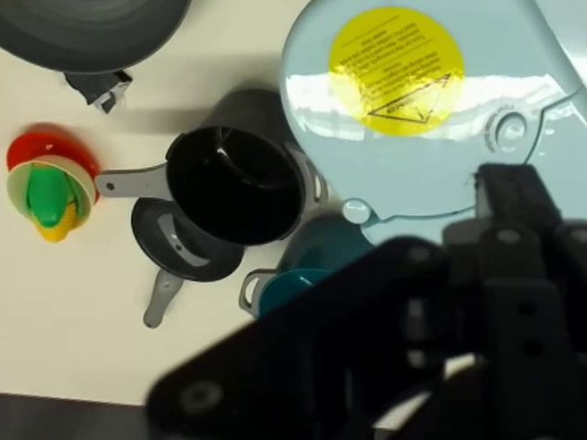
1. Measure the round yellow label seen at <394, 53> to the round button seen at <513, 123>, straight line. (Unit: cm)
It's about 6.4 centimetres.
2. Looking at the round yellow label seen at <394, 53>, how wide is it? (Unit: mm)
Around 63 millimetres, I'd say.
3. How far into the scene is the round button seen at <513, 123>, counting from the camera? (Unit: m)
Estimated at 0.304 metres.
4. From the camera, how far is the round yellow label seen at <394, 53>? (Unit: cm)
It's about 30.0 centimetres away.
